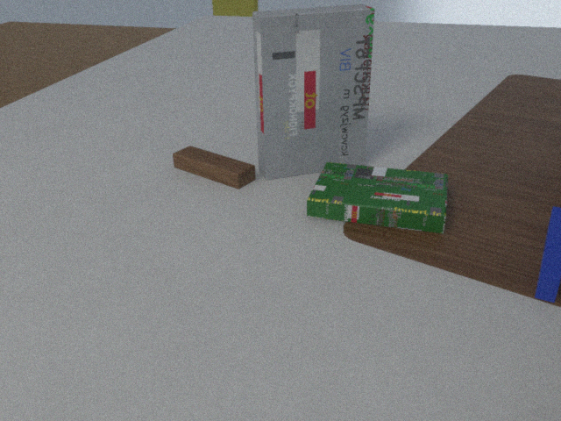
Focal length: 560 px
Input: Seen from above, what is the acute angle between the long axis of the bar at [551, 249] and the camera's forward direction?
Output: about 28°
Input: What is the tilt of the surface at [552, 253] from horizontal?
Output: about 0°
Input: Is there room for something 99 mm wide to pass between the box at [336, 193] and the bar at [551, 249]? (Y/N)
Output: N
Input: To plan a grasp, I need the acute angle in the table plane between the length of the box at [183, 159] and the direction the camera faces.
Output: about 53°
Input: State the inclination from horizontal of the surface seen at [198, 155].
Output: about 1°
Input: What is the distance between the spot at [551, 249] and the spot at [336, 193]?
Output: about 133 mm
